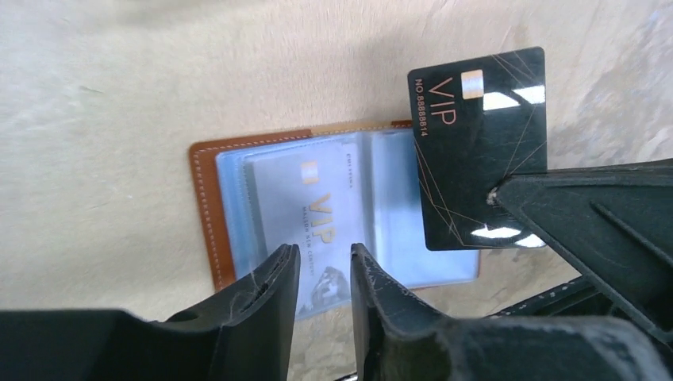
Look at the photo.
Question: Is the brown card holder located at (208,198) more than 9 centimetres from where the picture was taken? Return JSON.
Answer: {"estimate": true}

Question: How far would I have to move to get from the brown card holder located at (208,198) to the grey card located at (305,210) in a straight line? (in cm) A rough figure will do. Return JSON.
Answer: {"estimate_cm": 5}

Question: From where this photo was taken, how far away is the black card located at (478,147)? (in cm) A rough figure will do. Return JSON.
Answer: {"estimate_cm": 15}

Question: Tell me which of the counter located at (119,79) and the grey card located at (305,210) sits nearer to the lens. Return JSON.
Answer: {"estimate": "counter"}

